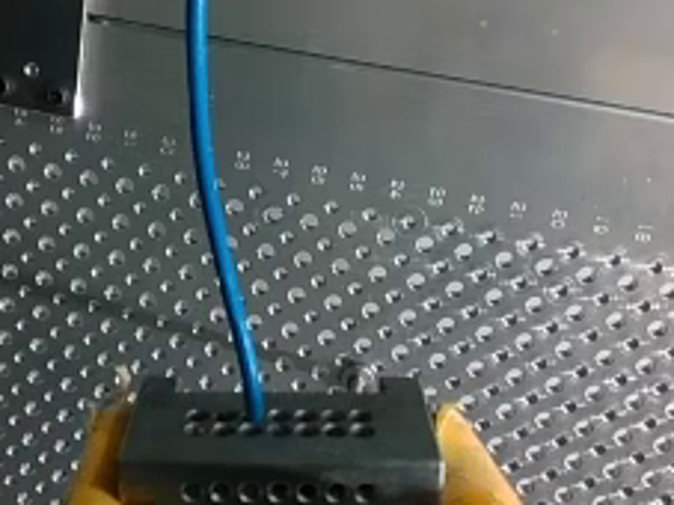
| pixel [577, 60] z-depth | 17.1 in |
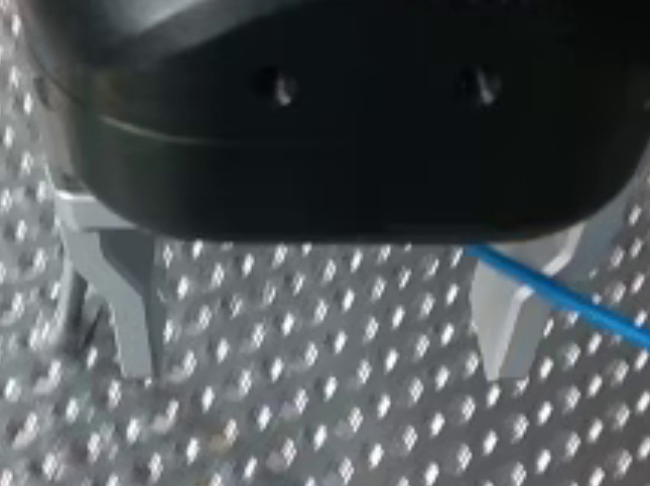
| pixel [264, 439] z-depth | 11.7 in |
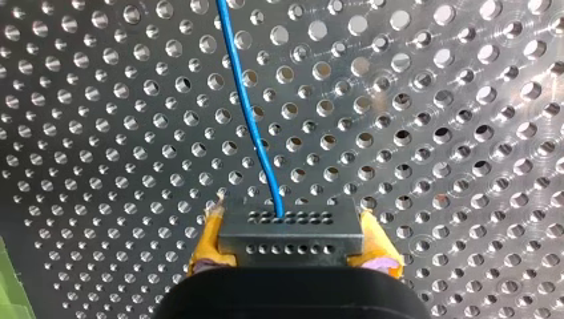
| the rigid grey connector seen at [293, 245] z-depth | 4.4 in |
